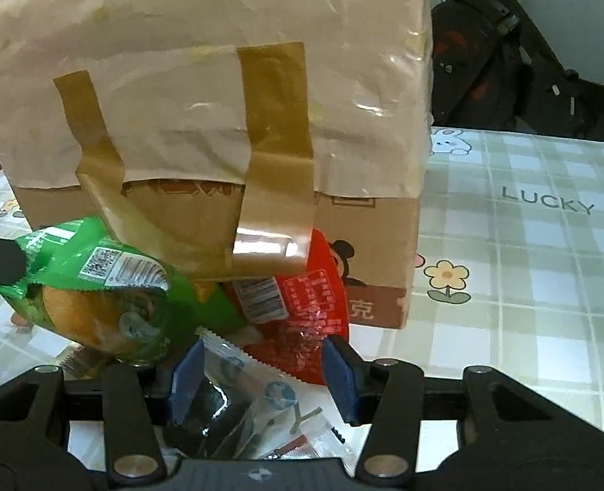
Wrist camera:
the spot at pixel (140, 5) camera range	154 mm
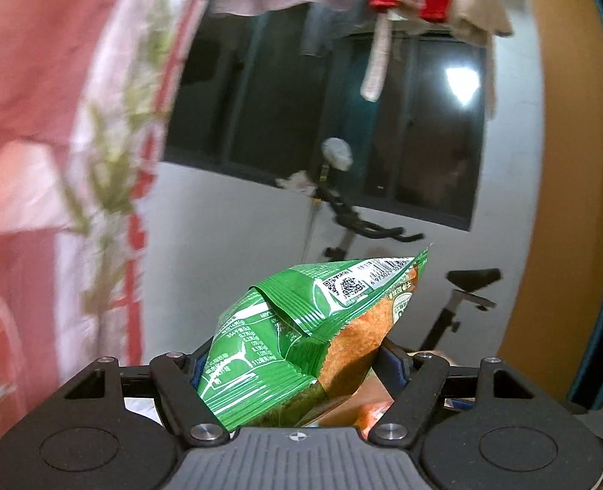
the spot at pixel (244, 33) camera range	1340 mm
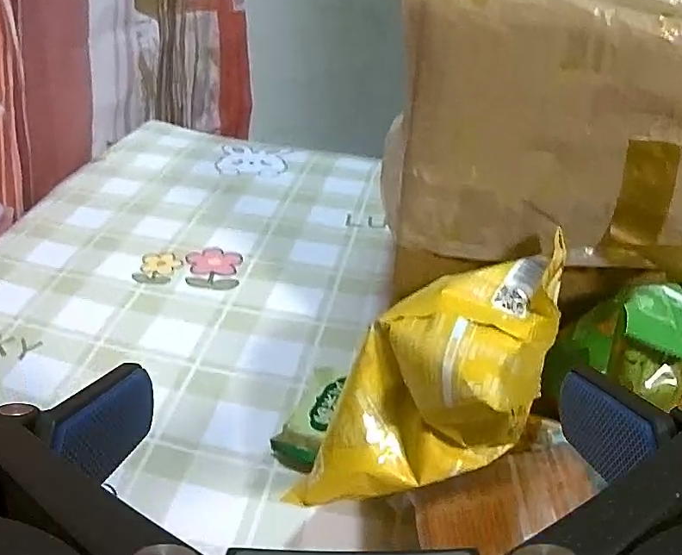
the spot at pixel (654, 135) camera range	271 mm
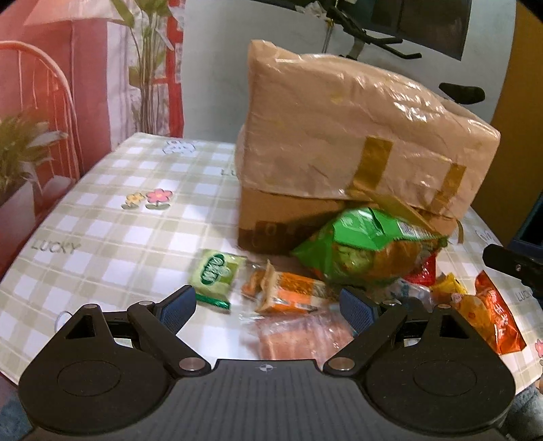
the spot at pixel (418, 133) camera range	194 mm
